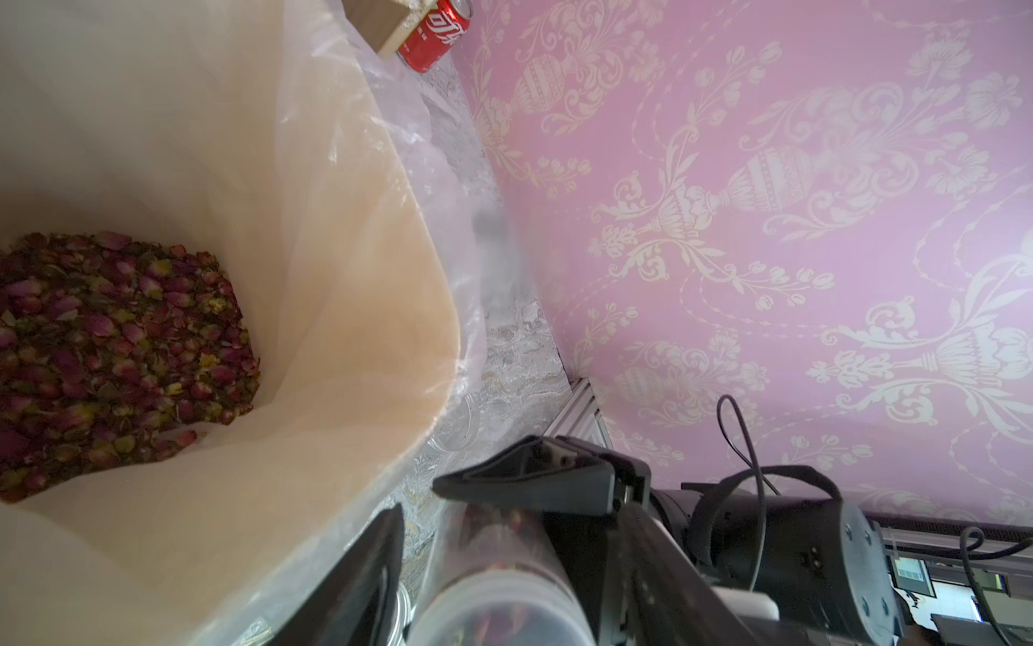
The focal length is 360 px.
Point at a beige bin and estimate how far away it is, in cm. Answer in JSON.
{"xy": [191, 126], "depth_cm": 20.2}
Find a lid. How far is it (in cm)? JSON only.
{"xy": [503, 606], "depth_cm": 9.2}
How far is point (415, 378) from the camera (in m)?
0.17
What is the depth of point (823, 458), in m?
0.59
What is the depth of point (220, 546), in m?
0.10
